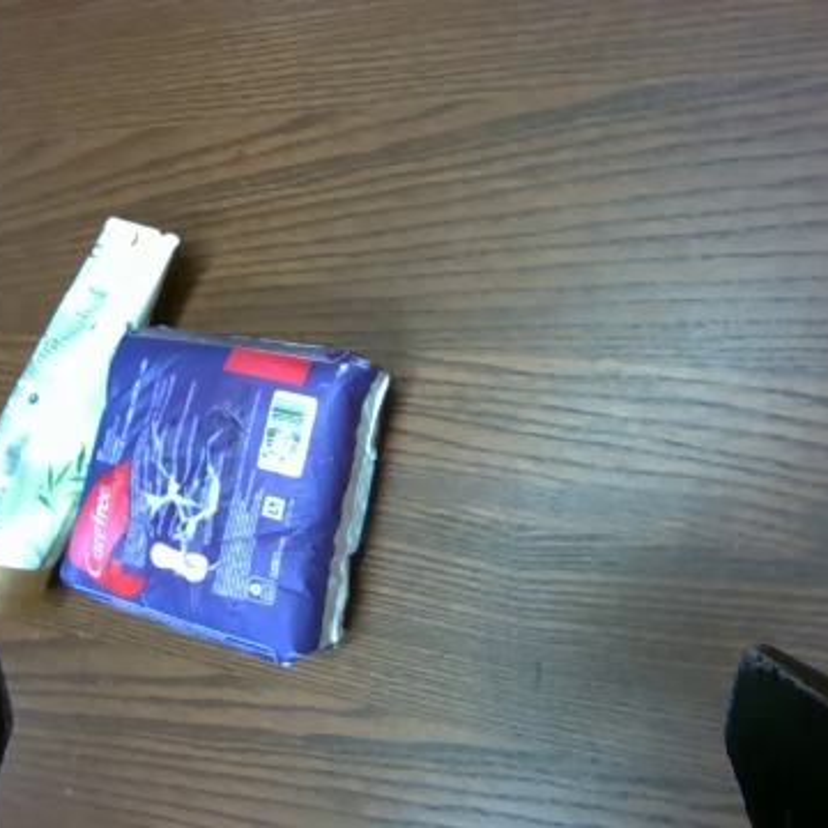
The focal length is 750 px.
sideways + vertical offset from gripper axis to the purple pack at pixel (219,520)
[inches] To center the purple pack at pixel (219,520) on the tool axis, the gripper moves 2.4 in left and 3.8 in down.
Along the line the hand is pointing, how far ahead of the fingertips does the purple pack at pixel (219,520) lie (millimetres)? The purple pack at pixel (219,520): 189 mm.
